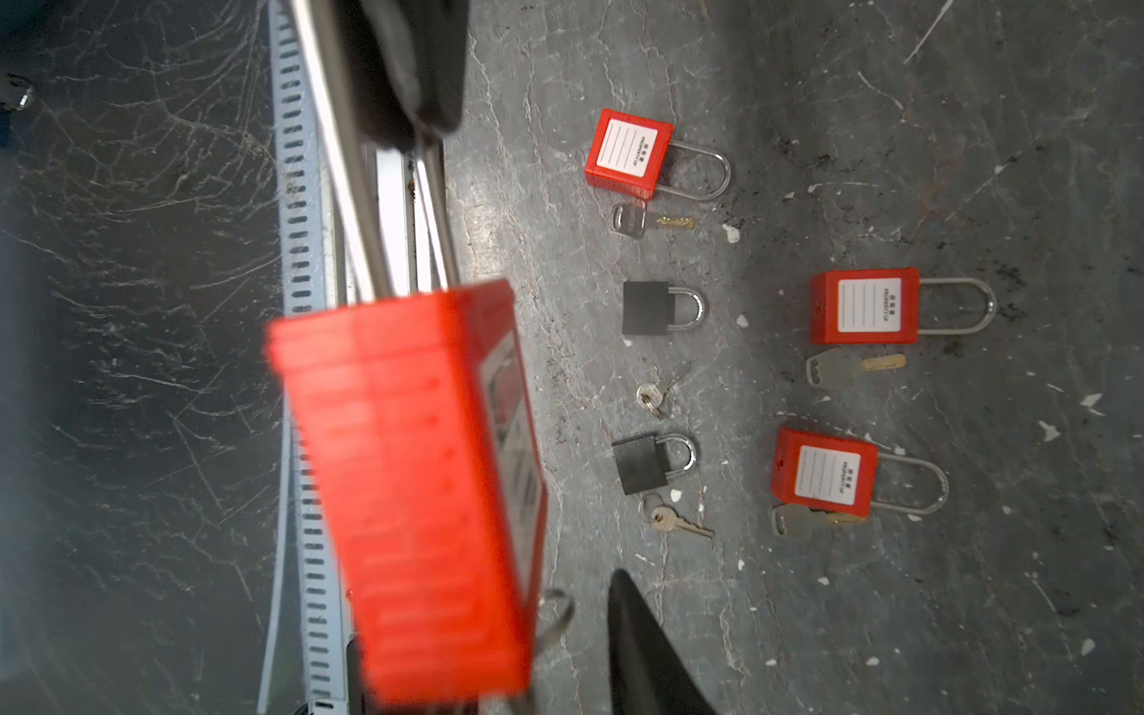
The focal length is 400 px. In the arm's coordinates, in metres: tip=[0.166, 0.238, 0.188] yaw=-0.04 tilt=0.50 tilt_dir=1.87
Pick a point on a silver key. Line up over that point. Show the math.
Silver key: at (665, 519)
Going straight down, the gripper lands at: (590, 436)
Offset right in the image ≈ 0.048 m
Offset up in the image ≈ -0.049 m
Image right, in the arm's axes = (cos(yaw), sin(yaw)) = (cos(-0.04), sin(-0.04)) = (0.999, -0.040)
Image up, in the arm's axes = (-sin(yaw), cos(yaw)) = (0.040, 0.999)
Move = offset right · image right + offset up · image up = 0.048 · (0.999, -0.040) + (-0.049) · (0.040, 0.999) = (0.046, -0.051) m
Goal = tip + move = (0.166, 0.238) + (0.046, -0.051) = (0.212, 0.187) m
Distance to move = √(0.046² + (-0.051)²) = 0.069 m
Lined up before the move (within 0.02 m)? 0.069 ≥ 0.02, so no
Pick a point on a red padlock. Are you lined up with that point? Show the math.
Red padlock: at (864, 304)
Going straight down, the gripper lands at: (590, 436)
Offset right in the image ≈ 0.152 m
Offset up in the image ≈ 0.077 m
Image right, in the arm's axes = (cos(yaw), sin(yaw)) = (cos(-0.04), sin(-0.04)) = (0.999, -0.040)
Image up, in the arm's axes = (-sin(yaw), cos(yaw)) = (0.040, 0.999)
Move = offset right · image right + offset up · image up = 0.152 · (0.999, -0.040) + 0.077 · (0.040, 0.999) = (0.155, 0.071) m
Goal = tip + move = (0.166, 0.238) + (0.155, 0.071) = (0.321, 0.309) m
Distance to move = √(0.155² + 0.071²) = 0.170 m
Lined up (within 0.02 m)? 0.170 ≥ 0.02, so no
